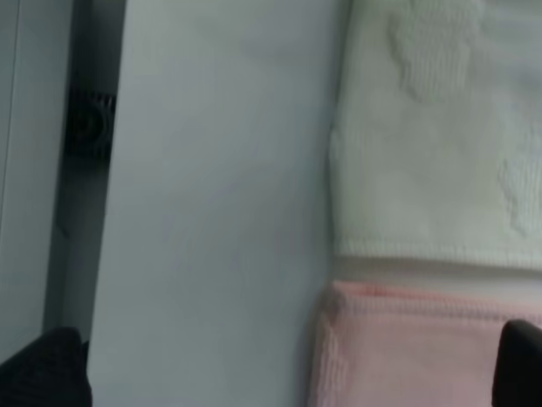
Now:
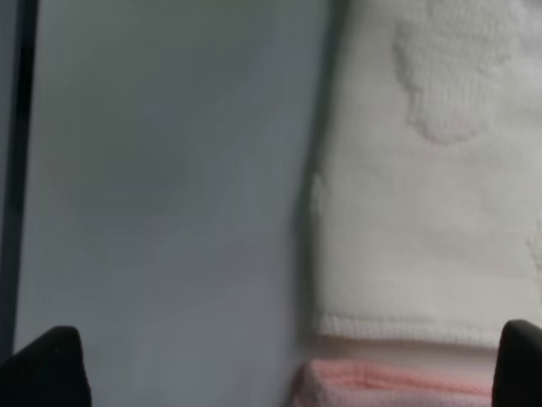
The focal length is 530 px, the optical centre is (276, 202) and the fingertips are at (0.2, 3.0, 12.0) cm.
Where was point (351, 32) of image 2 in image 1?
[355, 24]
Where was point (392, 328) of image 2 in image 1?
[395, 248]
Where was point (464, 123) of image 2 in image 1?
[443, 86]
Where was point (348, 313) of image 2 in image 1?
[361, 236]
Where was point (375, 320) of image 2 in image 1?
[382, 241]
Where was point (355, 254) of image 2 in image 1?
[364, 190]
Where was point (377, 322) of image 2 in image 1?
[383, 244]
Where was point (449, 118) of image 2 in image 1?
[431, 83]
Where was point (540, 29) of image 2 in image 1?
[494, 16]
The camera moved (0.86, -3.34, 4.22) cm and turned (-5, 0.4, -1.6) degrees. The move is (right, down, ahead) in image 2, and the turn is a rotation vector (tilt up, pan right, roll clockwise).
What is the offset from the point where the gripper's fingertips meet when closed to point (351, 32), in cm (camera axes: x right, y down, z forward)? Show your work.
Same point in image 1: (355, 24)
Lens distortion: small
Corrected for the turn = (355, 24) rotated by (5, -0.4, 1.6) degrees = (360, -27)
Shift in y = -27 − 32 = -59 px
Pixels from centre = -27 − 202 = -229 px
Depth = (focal length × move down − pixels from centre × move ahead) ÷ shift = (530 × (-3.34) − (-229) × 4.22) ÷ (-59) = (-1770.2 − (-966.38)) ÷ (-59) = -803.82 ÷ (-59) = 13.6 cm
Right of the camera = (x − centre x) × depth ÷ focal length = (351 − 276) × 13.6 ÷ 530 = 1.9 cm
Down from the camera = (y − centre y) × depth ÷ focal length = (32 − 202) × 13.6 ÷ 530 = -4.4 cm
Offset = (right, down, depth) − fingertips = (1.9, -4.4, 13.6) − (0.2, 3.0, 12.0) = (1.7, -7.4, 1.6) cm
Between the fingers? no
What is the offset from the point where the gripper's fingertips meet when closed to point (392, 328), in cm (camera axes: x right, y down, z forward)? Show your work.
Same point in image 1: (395, 248)
Lens distortion: small
Corrected for the turn = (395, 248) rotated by (5, -0.4, 1.6) degrees = (390, 205)
Shift in y = 205 − 328 = -123 px
Pixels from centre = 205 − 202 = 3 px
Depth = (focal length × move down − pixels from centre × move ahead) ÷ shift = (530 × (-3.34) − 3 × 4.22) ÷ (-123) = (-1770.2 − 12.66) ÷ (-123) = -1782.86 ÷ (-123) = 14.5 cm
Right of the camera = (x − centre x) × depth ÷ focal length = (392 − 276) × 14.5 ÷ 530 = 3.2 cm
Down from the camera = (y − centre y) × depth ÷ focal length = (328 − 202) × 14.5 ÷ 530 = 3.4 cm
Offset = (right, down, depth) − fingertips = (3.2, 3.4, 14.5) − (0.2, 3.0, 12.0) = (3.0, 0.4, 2.5) cm
Between the fingers? no
